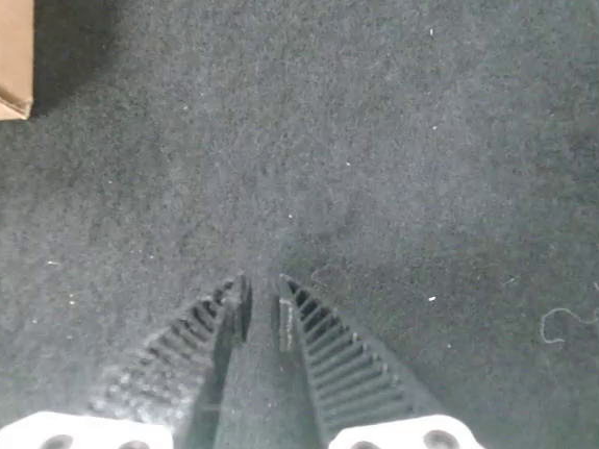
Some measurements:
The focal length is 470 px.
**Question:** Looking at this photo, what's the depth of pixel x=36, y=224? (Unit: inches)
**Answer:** Roughly 6 inches from the viewpoint.

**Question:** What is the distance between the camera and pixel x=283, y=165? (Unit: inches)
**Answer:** Close to 6 inches.

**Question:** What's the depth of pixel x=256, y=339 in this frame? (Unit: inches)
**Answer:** Pixel x=256, y=339 sits about 6 inches away.

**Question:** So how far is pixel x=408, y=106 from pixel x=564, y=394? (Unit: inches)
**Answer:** Straight line: 4 inches.

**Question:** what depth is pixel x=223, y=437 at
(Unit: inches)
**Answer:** Close to 6 inches.

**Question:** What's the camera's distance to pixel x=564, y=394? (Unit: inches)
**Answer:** Close to 6 inches.

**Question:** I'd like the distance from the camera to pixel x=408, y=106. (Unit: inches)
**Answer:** Somewhere near 6 inches.

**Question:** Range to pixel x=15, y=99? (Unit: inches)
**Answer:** I'd say 6 inches.

